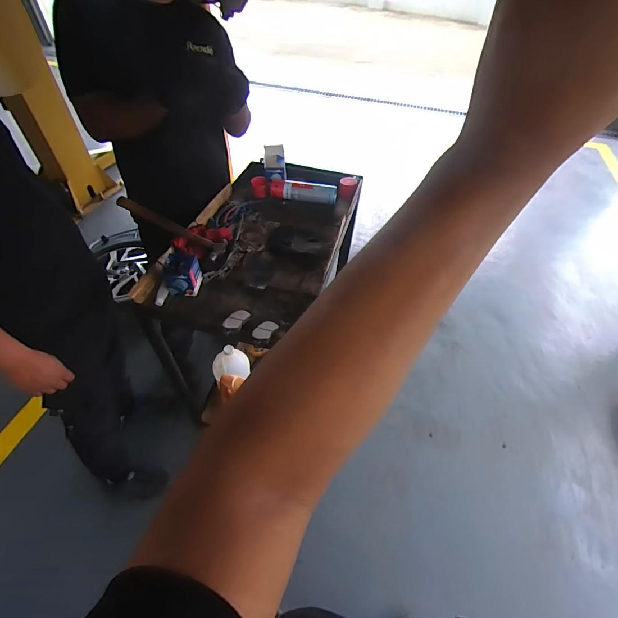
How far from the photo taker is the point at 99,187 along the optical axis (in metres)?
2.14

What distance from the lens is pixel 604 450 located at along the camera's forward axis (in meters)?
1.42

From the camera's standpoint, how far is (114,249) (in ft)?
5.75

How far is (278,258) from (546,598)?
4.724ft

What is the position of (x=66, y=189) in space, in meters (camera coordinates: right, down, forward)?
(-1.412, -0.694, 1.935)

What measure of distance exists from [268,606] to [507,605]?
144.5 cm

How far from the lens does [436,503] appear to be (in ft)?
4.20

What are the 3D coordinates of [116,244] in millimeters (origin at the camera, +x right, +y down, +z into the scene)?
(-1016, -339, 1753)

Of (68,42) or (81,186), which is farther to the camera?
(81,186)

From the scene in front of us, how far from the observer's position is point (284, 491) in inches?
7.55

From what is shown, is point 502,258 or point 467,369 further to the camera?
point 502,258

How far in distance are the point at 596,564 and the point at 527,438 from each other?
43.5cm

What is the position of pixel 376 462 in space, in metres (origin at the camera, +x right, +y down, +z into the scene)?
(0.274, 0.620, 1.348)

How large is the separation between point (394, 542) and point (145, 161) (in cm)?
149.9

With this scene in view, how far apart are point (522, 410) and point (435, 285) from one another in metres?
1.68

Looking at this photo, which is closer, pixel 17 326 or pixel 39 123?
pixel 17 326

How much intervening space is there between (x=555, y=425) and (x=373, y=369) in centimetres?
172.8

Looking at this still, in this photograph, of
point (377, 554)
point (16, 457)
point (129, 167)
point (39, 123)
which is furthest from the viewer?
point (39, 123)

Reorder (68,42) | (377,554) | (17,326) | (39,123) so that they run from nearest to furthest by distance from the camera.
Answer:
(17,326)
(68,42)
(377,554)
(39,123)

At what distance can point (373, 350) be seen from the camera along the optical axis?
0.19 metres

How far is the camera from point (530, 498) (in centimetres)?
127.7

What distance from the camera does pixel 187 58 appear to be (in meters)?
0.90

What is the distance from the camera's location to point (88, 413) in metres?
0.98
